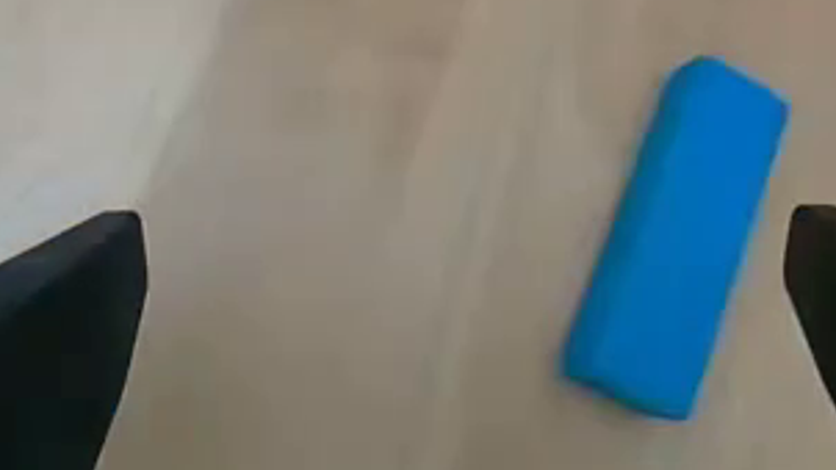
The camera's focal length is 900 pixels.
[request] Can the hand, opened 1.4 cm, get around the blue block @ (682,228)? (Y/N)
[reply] N
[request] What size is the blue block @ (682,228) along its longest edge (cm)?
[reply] 7.6 cm
